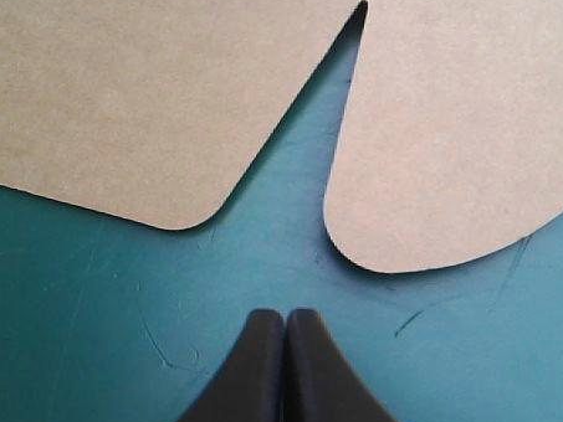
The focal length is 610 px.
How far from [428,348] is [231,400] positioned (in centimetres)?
10.8

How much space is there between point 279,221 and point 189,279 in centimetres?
3.5

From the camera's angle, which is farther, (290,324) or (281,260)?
(281,260)

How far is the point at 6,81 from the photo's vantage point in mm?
213

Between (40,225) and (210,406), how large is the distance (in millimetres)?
148

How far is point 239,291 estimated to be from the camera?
197mm

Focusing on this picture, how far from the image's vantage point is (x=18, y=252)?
21.0 centimetres

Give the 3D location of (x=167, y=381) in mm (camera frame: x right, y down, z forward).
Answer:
(-36, 54, 196)

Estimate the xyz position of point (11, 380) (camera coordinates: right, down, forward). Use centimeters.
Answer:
(-8.7, 5.4, 20.0)

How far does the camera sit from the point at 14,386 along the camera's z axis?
199mm

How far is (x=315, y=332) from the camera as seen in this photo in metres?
0.107

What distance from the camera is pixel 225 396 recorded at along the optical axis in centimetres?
8.7

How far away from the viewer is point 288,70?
0.201m

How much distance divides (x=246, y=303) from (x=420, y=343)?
0.178 feet

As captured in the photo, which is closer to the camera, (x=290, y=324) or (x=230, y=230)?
(x=290, y=324)

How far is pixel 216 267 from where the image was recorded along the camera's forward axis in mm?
200

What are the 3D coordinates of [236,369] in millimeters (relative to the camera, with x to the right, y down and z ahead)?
(-7, 24, 94)

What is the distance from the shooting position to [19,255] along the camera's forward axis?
0.687ft

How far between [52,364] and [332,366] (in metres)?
0.135

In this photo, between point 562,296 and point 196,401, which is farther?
point 562,296
